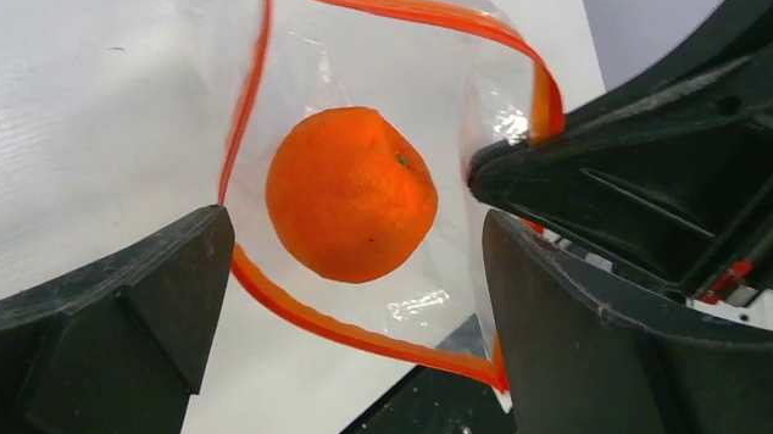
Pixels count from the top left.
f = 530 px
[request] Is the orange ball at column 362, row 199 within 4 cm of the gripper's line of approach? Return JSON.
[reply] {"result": true}
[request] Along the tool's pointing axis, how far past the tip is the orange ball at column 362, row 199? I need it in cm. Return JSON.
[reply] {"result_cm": 1.8}
